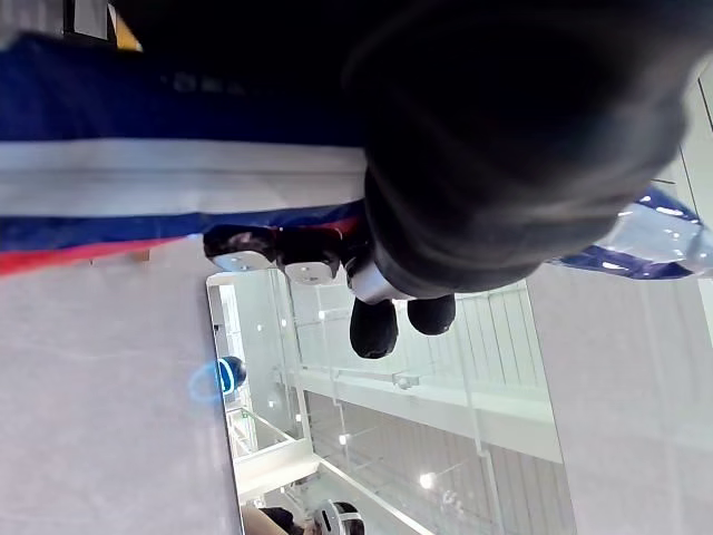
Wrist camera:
### The glossy tube at (111, 190) to the spot at pixel (449, 292), how far in inches? Use a full sentence.
The distance of the glossy tube at (111, 190) from the spot at pixel (449, 292) is about 2.7 inches.

### The spot at pixel (353, 201) to the spot at pixel (16, 437), how far in inches? Use a full sentence.
The distance of the spot at pixel (353, 201) from the spot at pixel (16, 437) is about 14.4 inches.

### The spot at pixel (195, 315) to the spot at pixel (331, 268), how far in inches? Use a full sentence.
The distance of the spot at pixel (195, 315) from the spot at pixel (331, 268) is about 11.9 inches.

### The spot at pixel (365, 205) to the spot at pixel (330, 159), how far in inches? Use a full sentence.
The distance of the spot at pixel (365, 205) from the spot at pixel (330, 159) is about 0.6 inches.

### Which one is farther, camera-wise: the glossy tube at (111, 190) or the spot at pixel (449, 292)? Use a full sentence.
Between the glossy tube at (111, 190) and the spot at pixel (449, 292), the object deeper in the scene is the spot at pixel (449, 292).

